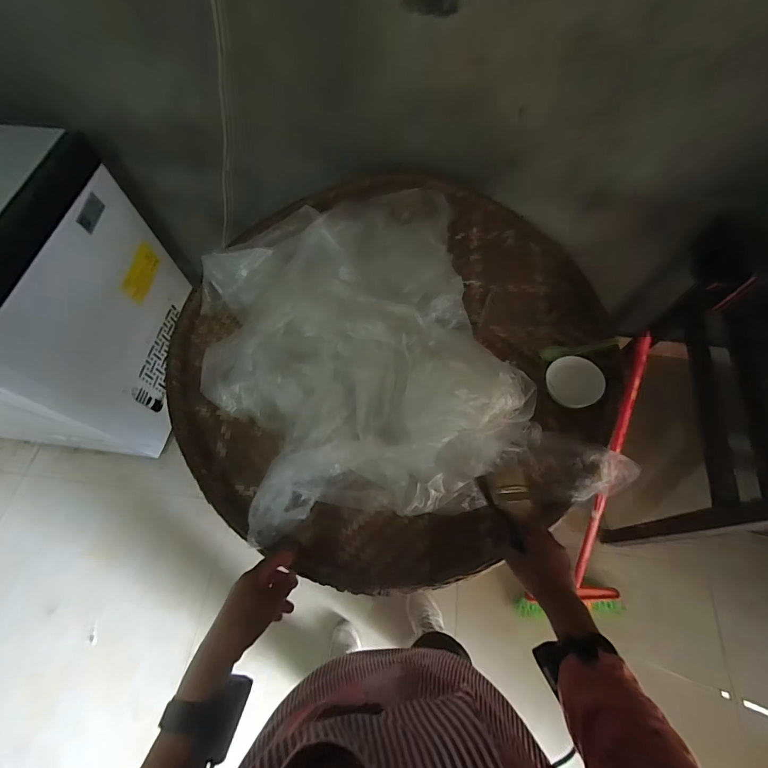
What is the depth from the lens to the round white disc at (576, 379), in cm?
79.9
